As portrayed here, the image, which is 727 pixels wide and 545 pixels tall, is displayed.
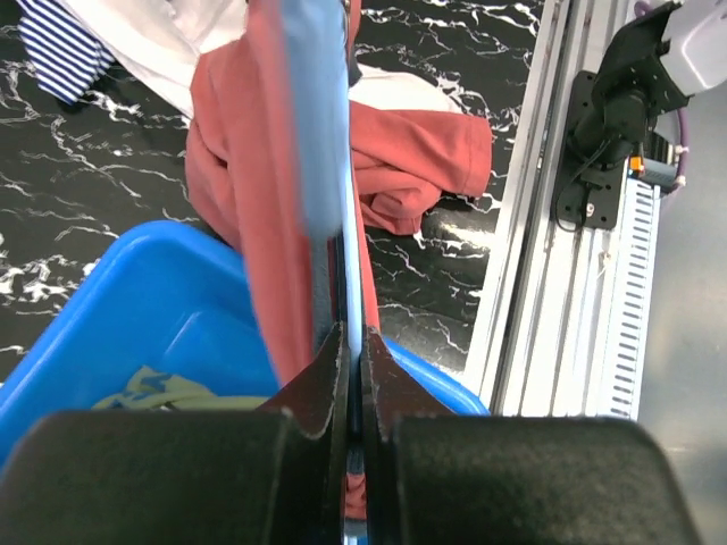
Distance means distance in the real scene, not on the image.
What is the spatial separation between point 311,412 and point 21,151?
0.565m

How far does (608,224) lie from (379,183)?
25.2cm

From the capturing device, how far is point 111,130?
1.602ft

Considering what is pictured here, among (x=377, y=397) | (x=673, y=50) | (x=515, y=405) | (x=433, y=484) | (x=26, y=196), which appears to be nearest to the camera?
(x=433, y=484)

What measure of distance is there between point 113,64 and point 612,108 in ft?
1.771

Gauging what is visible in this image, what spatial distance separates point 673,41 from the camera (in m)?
0.341

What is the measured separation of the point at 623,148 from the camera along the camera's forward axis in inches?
17.44

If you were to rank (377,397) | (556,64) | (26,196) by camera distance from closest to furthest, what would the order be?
(377,397)
(26,196)
(556,64)

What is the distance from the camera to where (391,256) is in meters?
0.461

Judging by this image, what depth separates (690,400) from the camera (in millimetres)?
431

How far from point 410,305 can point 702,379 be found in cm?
30.1

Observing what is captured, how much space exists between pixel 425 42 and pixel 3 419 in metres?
0.554

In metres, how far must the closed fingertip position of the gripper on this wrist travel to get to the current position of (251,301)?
0.219

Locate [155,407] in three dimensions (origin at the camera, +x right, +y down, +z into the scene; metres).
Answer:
(-0.164, 0.102, 0.344)

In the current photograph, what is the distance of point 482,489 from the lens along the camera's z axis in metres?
0.030

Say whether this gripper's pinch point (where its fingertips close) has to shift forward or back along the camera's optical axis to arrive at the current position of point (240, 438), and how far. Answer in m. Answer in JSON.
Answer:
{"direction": "back", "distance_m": 0.117}

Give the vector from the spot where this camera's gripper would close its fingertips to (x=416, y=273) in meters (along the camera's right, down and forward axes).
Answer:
(0.054, -0.023, 0.308)

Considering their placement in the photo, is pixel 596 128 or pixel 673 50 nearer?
pixel 673 50

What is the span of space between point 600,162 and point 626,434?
0.520 m

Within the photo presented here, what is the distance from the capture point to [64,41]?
0.486 m

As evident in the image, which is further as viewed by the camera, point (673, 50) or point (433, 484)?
point (673, 50)

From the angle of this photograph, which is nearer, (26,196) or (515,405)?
(515,405)

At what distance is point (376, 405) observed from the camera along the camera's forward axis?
0.261 ft

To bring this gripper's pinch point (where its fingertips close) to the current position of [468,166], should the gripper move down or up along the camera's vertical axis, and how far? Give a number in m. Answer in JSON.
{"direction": "up", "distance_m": 0.130}

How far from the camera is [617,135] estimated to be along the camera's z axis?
42.3 centimetres

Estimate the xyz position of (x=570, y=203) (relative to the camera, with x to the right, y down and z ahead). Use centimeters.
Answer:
(22.3, -7.9, 47.7)

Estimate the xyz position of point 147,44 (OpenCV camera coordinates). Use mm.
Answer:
(-235, -250, 473)
